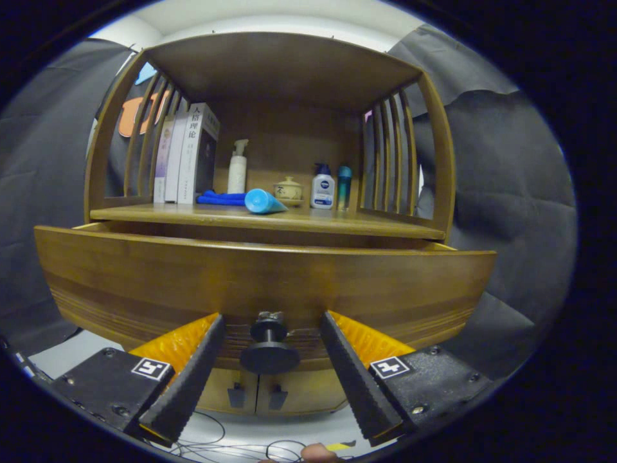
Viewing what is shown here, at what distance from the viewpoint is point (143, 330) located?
11.6 cm

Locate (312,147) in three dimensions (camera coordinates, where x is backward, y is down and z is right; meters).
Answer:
(-0.557, -0.278, 0.019)

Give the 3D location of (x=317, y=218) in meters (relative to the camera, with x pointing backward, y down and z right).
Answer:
(-0.294, -0.021, 0.014)

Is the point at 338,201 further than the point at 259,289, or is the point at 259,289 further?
the point at 338,201

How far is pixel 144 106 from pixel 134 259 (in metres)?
0.371

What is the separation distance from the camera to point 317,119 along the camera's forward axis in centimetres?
54.2

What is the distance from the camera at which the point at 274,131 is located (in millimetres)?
524

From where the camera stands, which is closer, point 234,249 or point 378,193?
point 234,249

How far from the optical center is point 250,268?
0.127 metres

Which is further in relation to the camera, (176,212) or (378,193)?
(378,193)

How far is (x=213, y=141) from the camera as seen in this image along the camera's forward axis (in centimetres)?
45.6

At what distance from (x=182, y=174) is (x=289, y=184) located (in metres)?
0.249

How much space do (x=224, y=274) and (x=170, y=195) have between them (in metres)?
0.350

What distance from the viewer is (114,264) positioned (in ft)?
0.340

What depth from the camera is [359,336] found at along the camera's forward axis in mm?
109

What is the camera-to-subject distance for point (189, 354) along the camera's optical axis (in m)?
0.077

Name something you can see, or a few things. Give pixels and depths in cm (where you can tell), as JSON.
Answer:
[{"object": "counter", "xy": [268, 222], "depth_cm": 22.3}, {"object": "knob", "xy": [268, 347]}, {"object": "drawer", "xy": [262, 287], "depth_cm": 13.1}]

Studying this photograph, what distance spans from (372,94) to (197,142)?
0.466m
